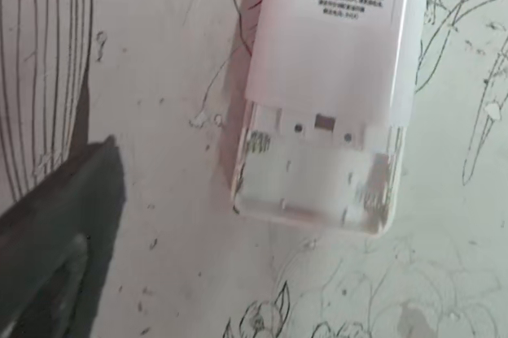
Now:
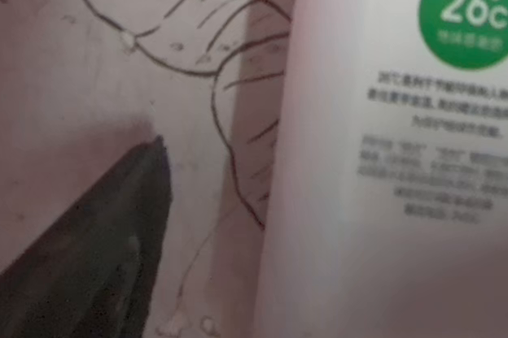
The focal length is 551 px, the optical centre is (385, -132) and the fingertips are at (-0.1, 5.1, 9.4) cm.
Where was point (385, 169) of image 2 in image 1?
out of view
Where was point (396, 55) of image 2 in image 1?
out of view
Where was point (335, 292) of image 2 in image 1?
[288, 52]
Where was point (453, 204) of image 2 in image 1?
[345, 8]
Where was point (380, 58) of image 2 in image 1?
out of view
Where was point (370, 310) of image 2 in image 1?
[305, 63]
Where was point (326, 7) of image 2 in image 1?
out of view
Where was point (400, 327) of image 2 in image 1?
[319, 74]
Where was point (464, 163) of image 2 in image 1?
out of view
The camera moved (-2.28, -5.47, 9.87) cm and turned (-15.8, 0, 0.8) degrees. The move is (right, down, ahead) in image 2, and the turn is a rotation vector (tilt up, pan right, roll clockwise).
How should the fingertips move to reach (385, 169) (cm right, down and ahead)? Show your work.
In image 1: out of view, so can't triangulate
Depth ≈ 8.3 cm
Right of the camera ≈ 0.0 cm
Down from the camera ≈ 4.3 cm
Offset = (right, down, depth) − fingertips = (0.0, 4.3, 8.3) − (-0.1, 5.1, 9.4) = (0.1, -0.8, -1.1) cm
Between the fingers? maybe
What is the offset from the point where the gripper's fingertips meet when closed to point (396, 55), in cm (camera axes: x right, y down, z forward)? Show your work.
In image 1: out of view, so can't triangulate
Depth ≈ 8.1 cm
Right of the camera ≈ 0.2 cm
Down from the camera ≈ 2.6 cm
Offset = (right, down, depth) − fingertips = (0.2, 2.6, 8.1) − (-0.1, 5.1, 9.4) = (0.3, -2.5, -1.3) cm
Between the fingers? no
